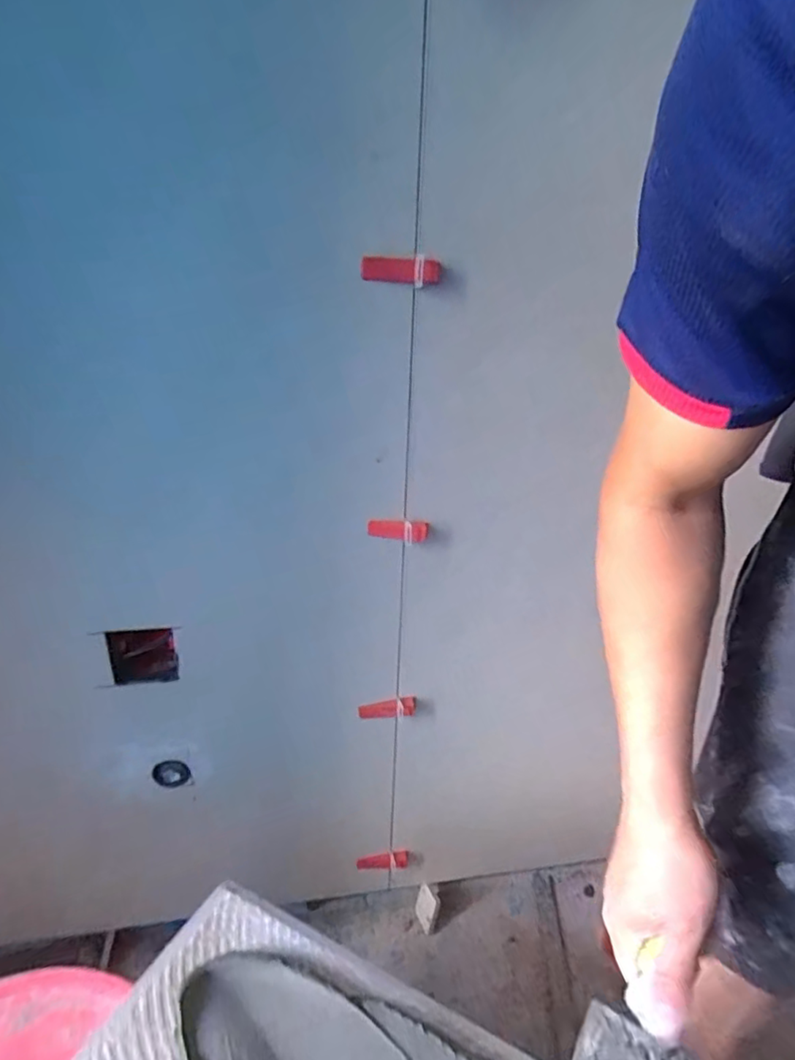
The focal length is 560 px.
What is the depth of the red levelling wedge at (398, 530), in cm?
63.7
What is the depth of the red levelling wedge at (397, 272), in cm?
54.0
